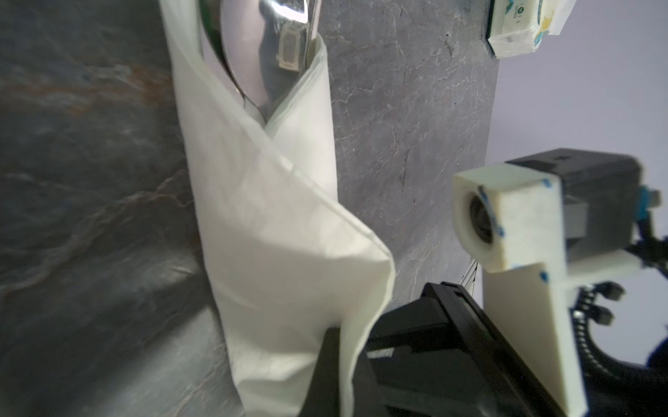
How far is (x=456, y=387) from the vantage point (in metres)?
0.089

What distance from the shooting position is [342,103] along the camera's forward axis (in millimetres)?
138

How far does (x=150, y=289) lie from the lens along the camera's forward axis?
0.273ft

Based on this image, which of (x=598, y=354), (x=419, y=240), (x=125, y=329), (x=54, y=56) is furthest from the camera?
(x=419, y=240)

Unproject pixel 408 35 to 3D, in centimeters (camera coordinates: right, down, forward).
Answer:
(5.6, -12.2, 17.8)

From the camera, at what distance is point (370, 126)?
162mm

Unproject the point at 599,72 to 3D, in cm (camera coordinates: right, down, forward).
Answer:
(45.0, -21.5, 39.6)

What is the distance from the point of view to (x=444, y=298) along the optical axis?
0.433 feet

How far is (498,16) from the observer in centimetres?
31.4

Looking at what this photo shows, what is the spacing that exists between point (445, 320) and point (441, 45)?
0.749 feet

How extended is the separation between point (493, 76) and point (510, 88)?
81 millimetres

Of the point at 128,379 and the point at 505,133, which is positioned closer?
the point at 128,379

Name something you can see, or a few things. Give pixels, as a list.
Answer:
- paper napkin [271,235]

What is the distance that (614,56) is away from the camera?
0.383 metres

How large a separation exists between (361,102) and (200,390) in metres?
0.161

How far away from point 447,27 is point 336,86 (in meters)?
0.176

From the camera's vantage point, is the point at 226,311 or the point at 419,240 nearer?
the point at 226,311

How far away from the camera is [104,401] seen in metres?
0.079
